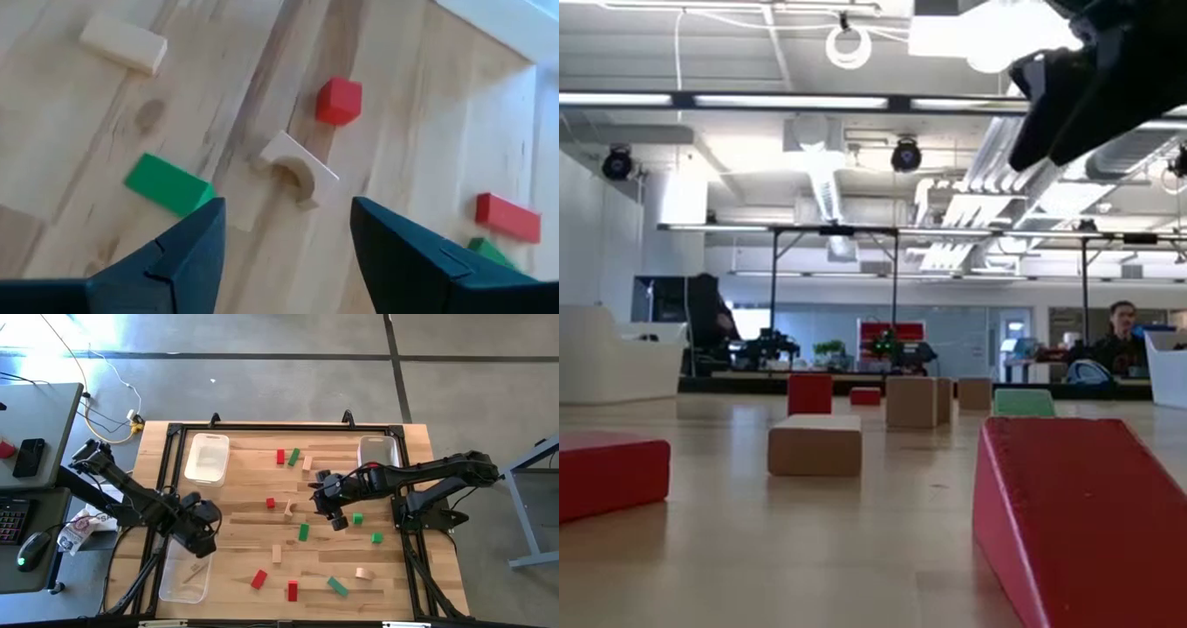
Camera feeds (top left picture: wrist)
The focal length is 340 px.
i wonder if the small red cube at (339,100) is wider than 8.1 centimetres

Nope.

If you measured straight from the small red cube at (339,100) to the plain wood arch at (297,168) with a ruler, what would you get?

6.8 centimetres.

